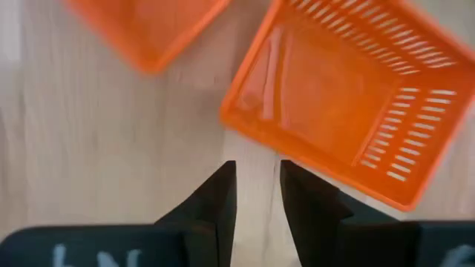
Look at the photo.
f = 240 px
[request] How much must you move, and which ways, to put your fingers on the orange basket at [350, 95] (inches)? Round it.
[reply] 3 inches to the right; 1 inch up; 4 inches forward
